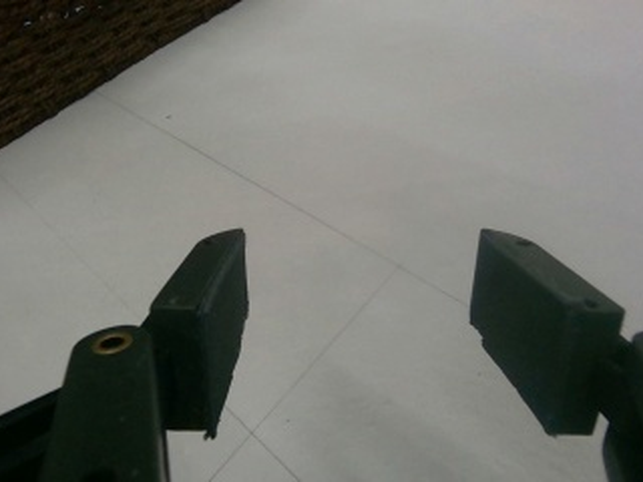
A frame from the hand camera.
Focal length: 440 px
Does the point at (71,326) or the point at (242,143) sit farther from the camera?
Answer:
The point at (242,143)
Does the point at (113,19) or the point at (346,127) sit farther from the camera?
Answer:
The point at (113,19)
Does the point at (222,97) or the point at (463,175) sit farther from the camera?
Answer:
The point at (222,97)
